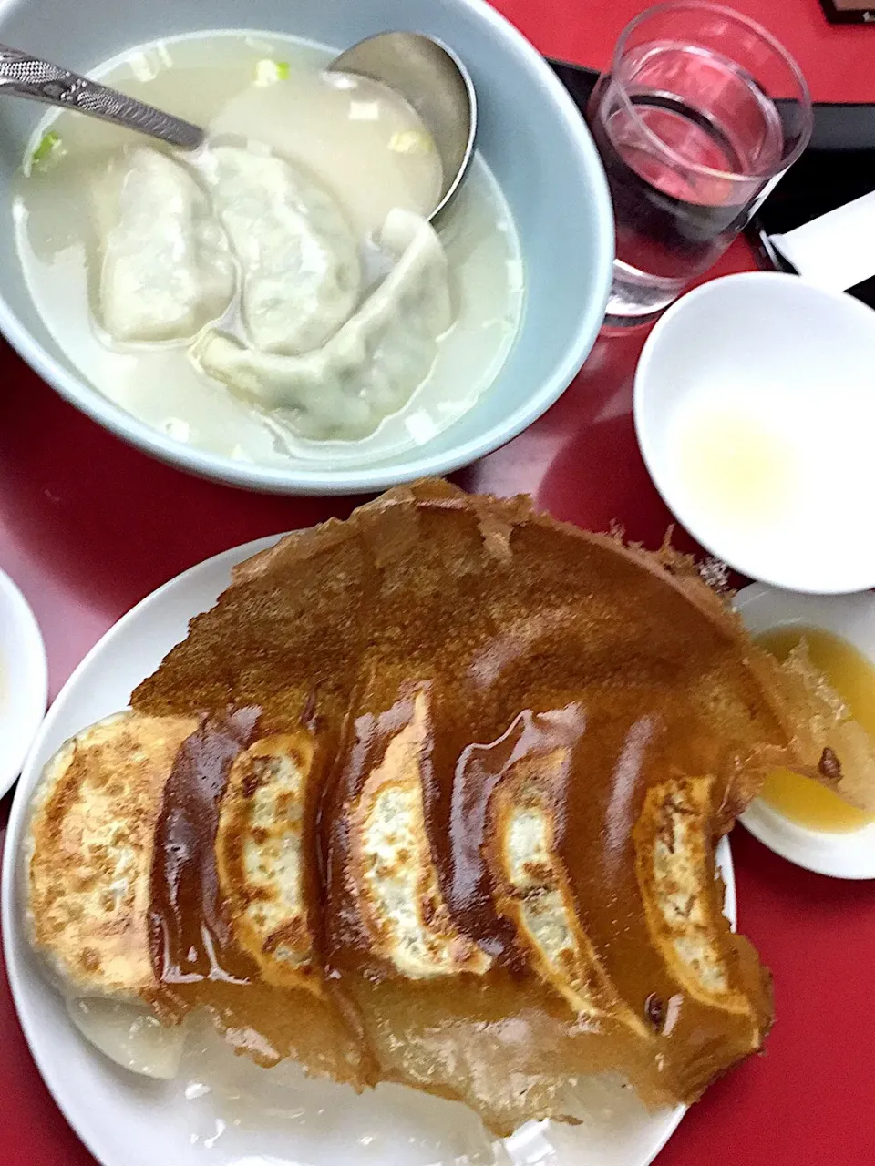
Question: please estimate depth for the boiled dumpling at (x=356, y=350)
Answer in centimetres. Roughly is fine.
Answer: 38

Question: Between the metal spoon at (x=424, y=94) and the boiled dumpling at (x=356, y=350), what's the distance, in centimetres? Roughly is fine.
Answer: 9

